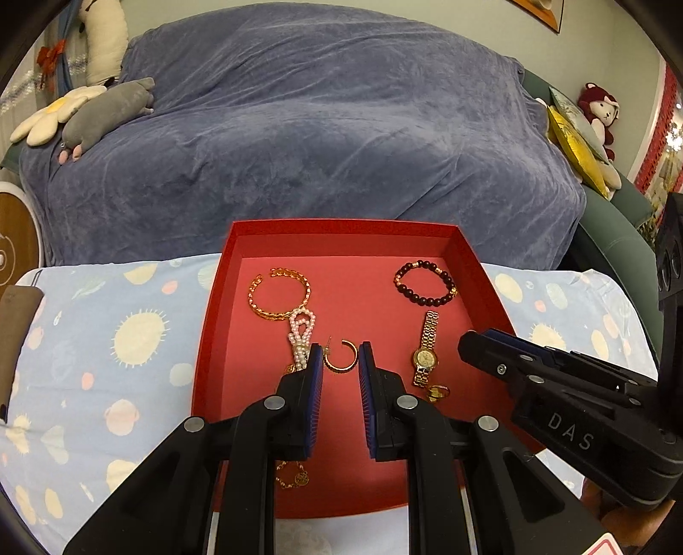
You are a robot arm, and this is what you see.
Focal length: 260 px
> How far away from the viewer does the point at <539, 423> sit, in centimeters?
6.3 cm
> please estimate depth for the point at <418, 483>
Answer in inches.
1.9 in
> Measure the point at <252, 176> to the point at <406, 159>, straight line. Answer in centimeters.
38.6 cm
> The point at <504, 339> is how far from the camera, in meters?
0.139 m
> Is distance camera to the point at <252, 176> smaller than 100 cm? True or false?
True
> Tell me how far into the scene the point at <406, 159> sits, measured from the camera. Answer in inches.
23.9 in
